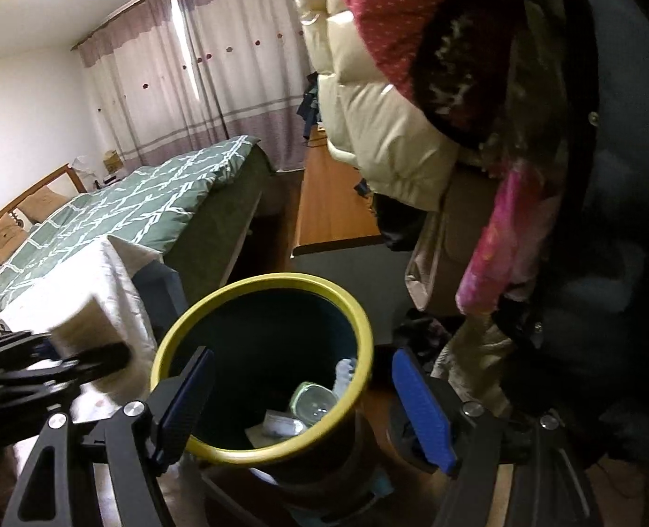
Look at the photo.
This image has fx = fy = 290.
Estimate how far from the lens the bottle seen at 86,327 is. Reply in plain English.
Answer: Somewhere near 12.9 centimeters.
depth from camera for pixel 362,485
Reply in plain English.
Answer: About 43.1 centimeters from the camera.
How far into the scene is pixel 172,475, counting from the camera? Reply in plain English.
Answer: I'd say 17.2 centimeters.
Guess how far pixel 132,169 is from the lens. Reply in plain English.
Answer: Maybe 278.9 centimeters.
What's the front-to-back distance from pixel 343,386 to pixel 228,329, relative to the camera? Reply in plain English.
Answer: Depth difference is 6.3 centimeters.
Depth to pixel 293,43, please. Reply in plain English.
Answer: Estimated at 223.0 centimeters.
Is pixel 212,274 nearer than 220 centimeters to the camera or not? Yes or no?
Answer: Yes.
